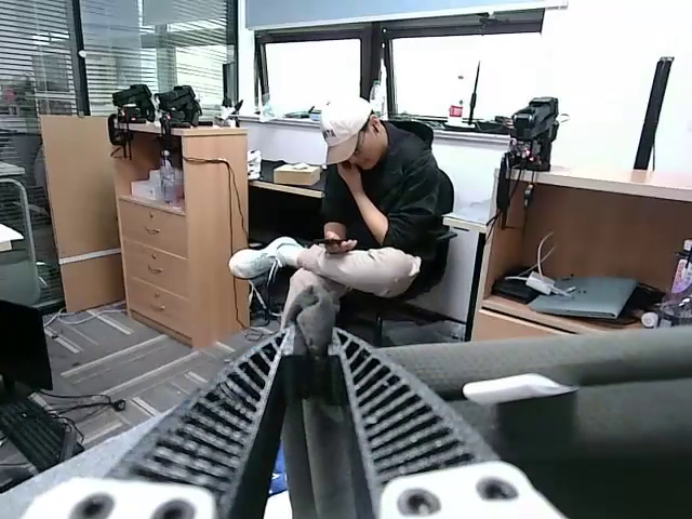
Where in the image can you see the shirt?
[315, 322]

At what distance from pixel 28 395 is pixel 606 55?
234.8 centimetres

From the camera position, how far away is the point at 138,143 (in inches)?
89.01

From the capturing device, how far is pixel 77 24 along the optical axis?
250.5 cm

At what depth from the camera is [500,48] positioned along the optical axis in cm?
204.8

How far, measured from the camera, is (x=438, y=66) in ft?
7.350

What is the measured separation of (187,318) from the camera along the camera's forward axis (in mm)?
2135

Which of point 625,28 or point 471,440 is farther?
point 625,28

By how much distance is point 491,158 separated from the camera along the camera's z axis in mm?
2012

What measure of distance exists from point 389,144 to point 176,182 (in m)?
0.991

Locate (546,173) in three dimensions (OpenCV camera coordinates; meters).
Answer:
(0.517, -0.193, 1.194)

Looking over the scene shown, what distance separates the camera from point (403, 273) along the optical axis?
1.605 m

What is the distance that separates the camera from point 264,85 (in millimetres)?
2895

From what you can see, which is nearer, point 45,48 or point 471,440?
point 471,440

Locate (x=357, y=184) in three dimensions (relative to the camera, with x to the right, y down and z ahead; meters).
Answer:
(0.083, -0.236, 1.679)

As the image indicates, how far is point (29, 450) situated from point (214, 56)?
243.5cm

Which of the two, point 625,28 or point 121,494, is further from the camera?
point 625,28

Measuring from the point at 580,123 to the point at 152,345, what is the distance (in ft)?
6.423
